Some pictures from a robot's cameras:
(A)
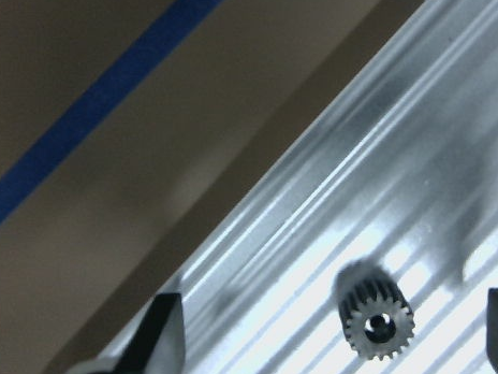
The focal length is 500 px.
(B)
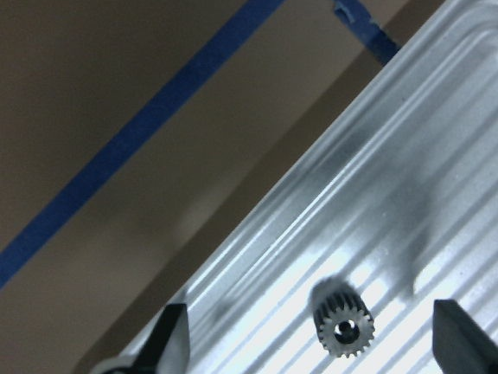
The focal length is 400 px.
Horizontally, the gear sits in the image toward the right.
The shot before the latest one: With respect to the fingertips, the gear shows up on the right side of the frame.
